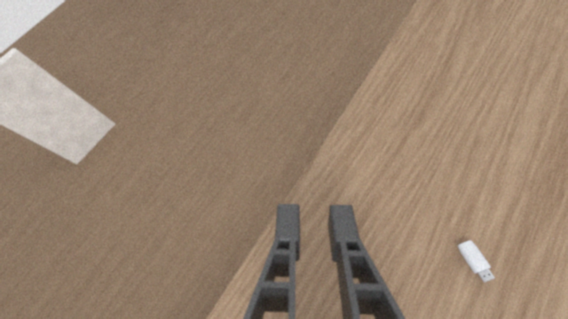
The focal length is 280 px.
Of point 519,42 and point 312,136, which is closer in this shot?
point 519,42

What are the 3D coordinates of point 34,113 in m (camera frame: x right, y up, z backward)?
(-1.318, 0.241, -1.454)

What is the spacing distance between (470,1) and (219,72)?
1.603 m

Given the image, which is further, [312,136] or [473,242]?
[312,136]

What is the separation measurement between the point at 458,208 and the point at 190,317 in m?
1.122

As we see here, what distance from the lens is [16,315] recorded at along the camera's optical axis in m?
1.292

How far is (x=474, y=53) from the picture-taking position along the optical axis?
0.302 m

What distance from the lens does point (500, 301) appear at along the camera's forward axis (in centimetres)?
19.3

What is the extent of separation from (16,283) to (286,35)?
199.4 centimetres

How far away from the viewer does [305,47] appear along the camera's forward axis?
5.390 feet

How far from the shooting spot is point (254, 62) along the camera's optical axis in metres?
1.712

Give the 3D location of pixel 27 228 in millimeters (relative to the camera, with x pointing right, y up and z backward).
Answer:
(-1449, -389, -1560)

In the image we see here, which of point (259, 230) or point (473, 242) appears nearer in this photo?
point (473, 242)

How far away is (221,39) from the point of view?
1.945 meters

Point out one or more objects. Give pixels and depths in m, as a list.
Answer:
- plug [476,260]: 0.202 m

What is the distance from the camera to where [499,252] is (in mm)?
207

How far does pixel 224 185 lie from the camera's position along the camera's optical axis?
1.315 meters

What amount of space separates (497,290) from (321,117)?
3.912 ft
